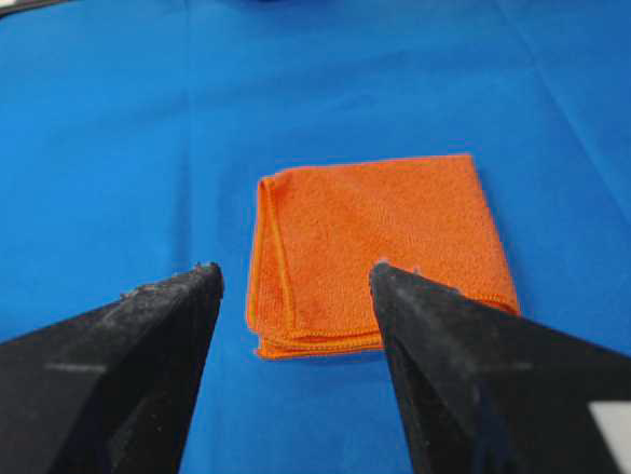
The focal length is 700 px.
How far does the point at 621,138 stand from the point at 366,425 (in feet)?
0.902

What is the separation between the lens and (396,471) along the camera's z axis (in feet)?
1.083

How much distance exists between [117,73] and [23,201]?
6.67 inches

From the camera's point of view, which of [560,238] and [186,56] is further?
[186,56]

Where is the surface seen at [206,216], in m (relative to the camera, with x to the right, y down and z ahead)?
(-0.074, -0.014, 0.476)

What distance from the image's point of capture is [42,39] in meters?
0.698

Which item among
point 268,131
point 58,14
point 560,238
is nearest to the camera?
point 560,238

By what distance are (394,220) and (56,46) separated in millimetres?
429

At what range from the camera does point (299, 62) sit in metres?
0.604

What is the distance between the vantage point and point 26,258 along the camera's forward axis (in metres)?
0.471

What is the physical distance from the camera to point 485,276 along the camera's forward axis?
1.281 ft

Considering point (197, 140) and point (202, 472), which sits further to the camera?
point (197, 140)

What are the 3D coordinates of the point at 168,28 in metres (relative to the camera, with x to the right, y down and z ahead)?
(-0.142, -0.201, 0.680)

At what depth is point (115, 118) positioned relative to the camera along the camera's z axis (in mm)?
580

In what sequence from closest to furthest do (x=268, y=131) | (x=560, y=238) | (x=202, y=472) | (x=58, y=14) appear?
(x=202, y=472) → (x=560, y=238) → (x=268, y=131) → (x=58, y=14)

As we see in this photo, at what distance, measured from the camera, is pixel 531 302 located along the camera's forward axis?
39.0 centimetres

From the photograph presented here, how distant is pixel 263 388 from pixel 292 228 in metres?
0.110

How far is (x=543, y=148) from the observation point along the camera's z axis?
482mm

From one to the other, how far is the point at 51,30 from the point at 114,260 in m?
0.363

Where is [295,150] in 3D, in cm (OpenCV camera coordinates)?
(-1.5, -6.3, 51.6)

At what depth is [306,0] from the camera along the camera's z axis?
2.237 feet

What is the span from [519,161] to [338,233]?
0.457ft

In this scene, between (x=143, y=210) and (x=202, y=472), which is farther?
(x=143, y=210)
